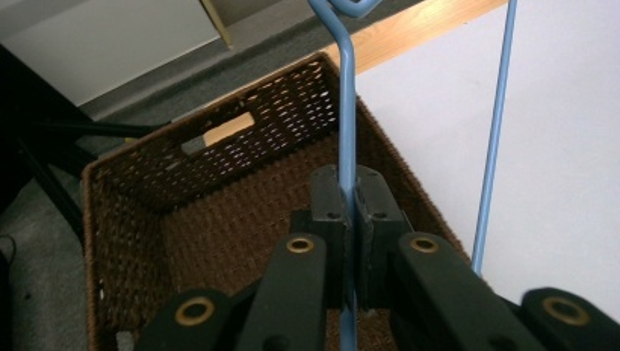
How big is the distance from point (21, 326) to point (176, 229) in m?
1.093

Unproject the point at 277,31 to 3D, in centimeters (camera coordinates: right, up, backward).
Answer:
(-14.1, 62.5, -141.4)

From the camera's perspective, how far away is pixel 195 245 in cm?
37.8

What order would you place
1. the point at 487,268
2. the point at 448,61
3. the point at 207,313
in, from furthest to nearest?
1. the point at 448,61
2. the point at 487,268
3. the point at 207,313

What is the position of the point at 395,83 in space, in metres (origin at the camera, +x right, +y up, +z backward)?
(0.110, 0.118, -0.424)

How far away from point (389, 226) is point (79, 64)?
4.904 ft

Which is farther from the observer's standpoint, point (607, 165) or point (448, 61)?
point (448, 61)

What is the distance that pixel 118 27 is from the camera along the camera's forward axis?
117.4 cm

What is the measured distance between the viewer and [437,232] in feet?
0.730

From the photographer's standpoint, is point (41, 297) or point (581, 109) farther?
point (41, 297)

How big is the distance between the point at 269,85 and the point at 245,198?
0.463 ft

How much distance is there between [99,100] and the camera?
4.473ft

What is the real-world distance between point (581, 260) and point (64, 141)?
146.4 cm

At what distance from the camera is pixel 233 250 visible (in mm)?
366

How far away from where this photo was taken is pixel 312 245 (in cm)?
7.3

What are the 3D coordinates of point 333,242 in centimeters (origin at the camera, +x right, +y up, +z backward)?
(0.6, -1.7, -8.1)

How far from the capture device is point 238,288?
0.345 metres

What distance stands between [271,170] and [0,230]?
1437mm

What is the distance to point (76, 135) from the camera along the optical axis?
1.168m

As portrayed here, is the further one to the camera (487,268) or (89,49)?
(89,49)

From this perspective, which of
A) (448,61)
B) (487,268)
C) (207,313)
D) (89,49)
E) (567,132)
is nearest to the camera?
(207,313)

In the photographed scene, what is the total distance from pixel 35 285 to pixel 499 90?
1443mm

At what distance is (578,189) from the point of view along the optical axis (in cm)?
32.0
